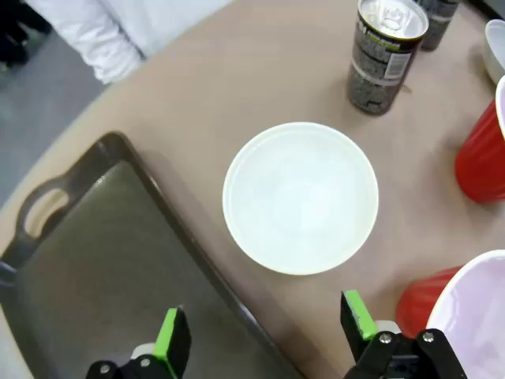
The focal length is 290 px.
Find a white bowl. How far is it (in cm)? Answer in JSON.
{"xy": [301, 197], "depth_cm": 23.8}
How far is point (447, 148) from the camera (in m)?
0.235
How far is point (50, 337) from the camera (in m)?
0.251
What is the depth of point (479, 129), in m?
0.173
